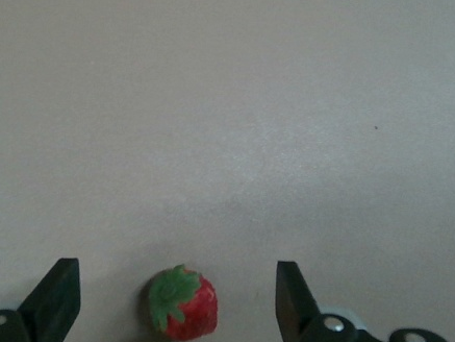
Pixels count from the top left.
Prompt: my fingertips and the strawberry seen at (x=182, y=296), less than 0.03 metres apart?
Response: yes

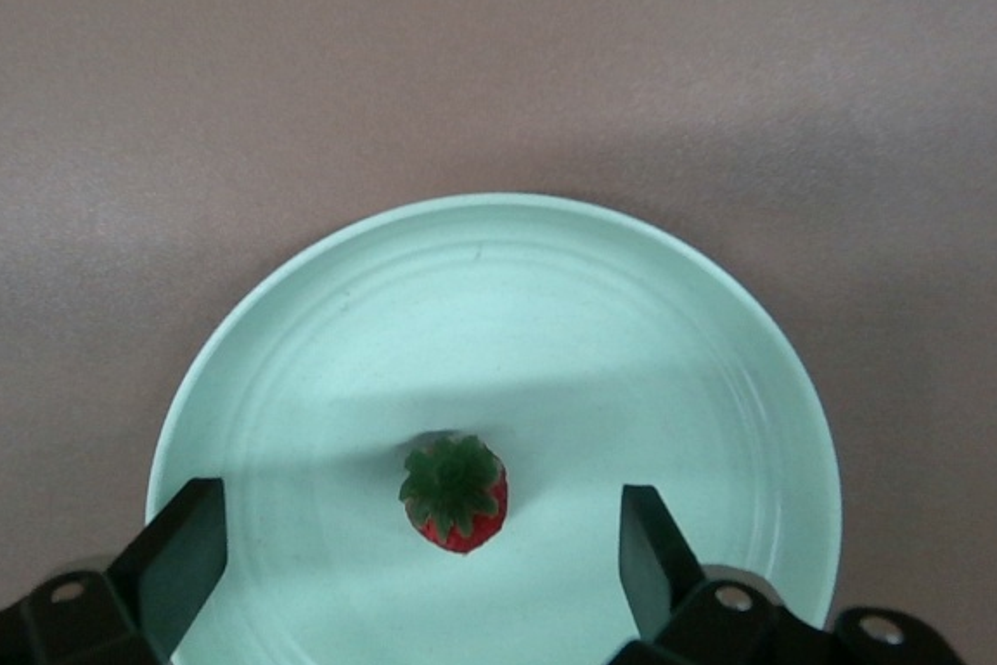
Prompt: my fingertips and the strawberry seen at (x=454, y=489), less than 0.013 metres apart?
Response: no

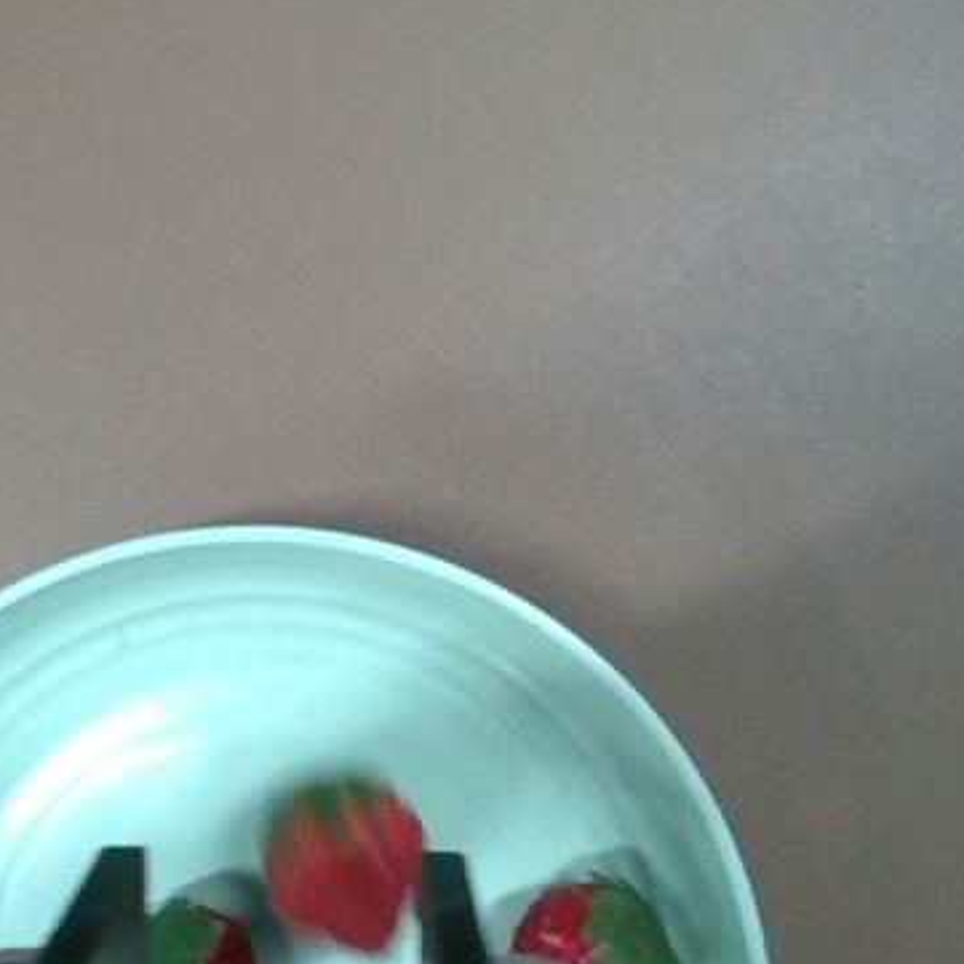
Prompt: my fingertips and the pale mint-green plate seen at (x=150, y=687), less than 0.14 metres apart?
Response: yes

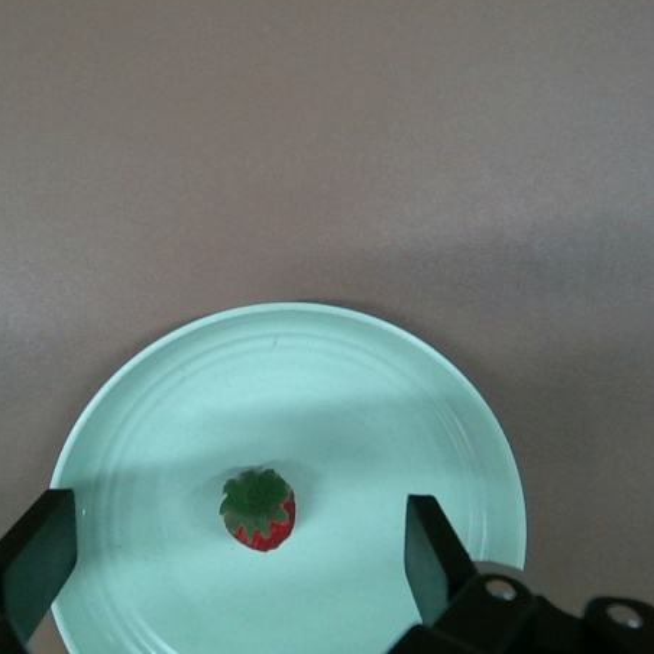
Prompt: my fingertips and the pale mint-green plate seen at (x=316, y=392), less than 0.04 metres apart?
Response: no

